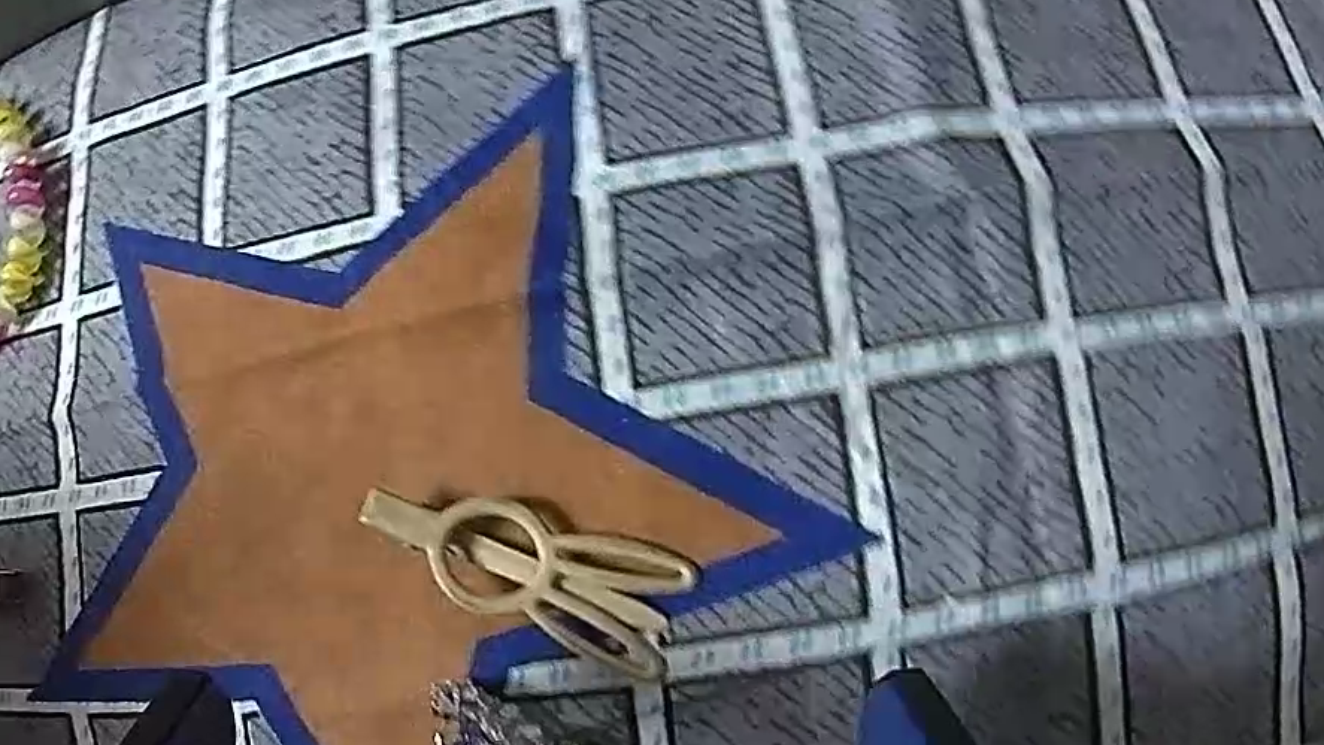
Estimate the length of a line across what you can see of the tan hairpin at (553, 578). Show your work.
True size ≈ 5.5 cm
Opposite edges: (361, 508), (665, 620)
Size in the image = √((665 − 361)² + (620 − 508)²) = 324 px
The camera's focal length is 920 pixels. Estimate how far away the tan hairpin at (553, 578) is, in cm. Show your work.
Distance from the camera = focal length × true size / size in the image = 920 × 5.5 / 324 = 15.6 cm
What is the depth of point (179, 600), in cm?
16.8
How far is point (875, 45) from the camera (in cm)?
15.2
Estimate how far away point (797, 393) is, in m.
0.15
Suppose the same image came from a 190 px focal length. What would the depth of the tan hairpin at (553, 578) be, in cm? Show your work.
Distance from the camera = focal length × true size / size in the image = 190 × 5.5 / 324 = 3.2 cm
